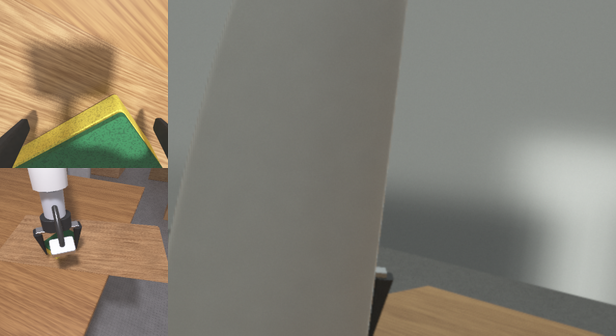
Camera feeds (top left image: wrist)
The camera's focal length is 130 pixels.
Q: need distance the sponge at (92,142) to point (42,119)
A: My estimate is 2.1 inches.
Q: Given 7.4 inches, is point (117,45) nearer the camera than that? True or false?
A: true
Q: What's the as-the-crow-flies distance from point (117,45) to point (160,113)?
A: Roughly 2.7 inches in a straight line.
Q: How far is the sponge at (92,142) from me, looking through this camera?
A: That's 3.3 inches.
Q: Say the depth of point (91,34).
A: It's roughly 3.3 inches from the lens.
Q: I'm trying to figure out if point (135,4) or point (160,113) is closer to the camera. Which?
A: I'd say point (135,4).
Q: Find the depth of point (6,117).
A: That's 4.5 inches.
Q: Distance from point (10,104) to point (135,4)?
A: Just about 4.6 inches.
